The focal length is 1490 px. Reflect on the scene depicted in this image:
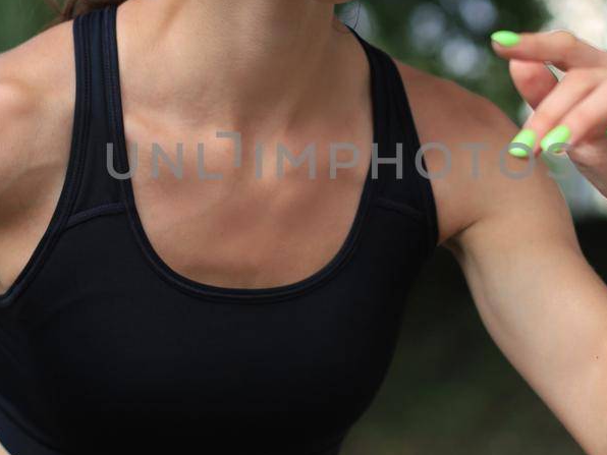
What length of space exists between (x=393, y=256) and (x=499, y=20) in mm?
5380

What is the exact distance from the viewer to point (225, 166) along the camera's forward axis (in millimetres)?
1784

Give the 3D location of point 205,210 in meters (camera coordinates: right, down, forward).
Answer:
(-0.12, -0.02, 1.77)

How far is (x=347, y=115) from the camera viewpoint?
186 cm

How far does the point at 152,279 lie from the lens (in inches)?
68.1

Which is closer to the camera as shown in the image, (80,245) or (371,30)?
(80,245)

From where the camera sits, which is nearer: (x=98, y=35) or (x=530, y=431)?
(x=98, y=35)

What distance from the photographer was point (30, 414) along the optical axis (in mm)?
1855

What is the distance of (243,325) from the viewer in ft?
5.70

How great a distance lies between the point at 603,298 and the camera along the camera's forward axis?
1.66 meters

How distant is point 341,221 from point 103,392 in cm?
35

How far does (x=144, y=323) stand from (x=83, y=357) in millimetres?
82

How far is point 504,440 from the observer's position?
750 centimetres

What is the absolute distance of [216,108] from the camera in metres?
1.78

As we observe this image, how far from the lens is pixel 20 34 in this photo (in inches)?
219

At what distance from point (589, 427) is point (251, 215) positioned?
46 centimetres

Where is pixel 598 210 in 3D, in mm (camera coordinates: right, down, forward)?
(1927, -114, 9722)

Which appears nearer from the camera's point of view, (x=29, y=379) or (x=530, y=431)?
(x=29, y=379)

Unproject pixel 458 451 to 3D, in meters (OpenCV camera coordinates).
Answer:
(0.78, 1.13, 7.56)

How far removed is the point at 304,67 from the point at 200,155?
0.17 meters

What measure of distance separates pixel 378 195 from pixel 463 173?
108 millimetres
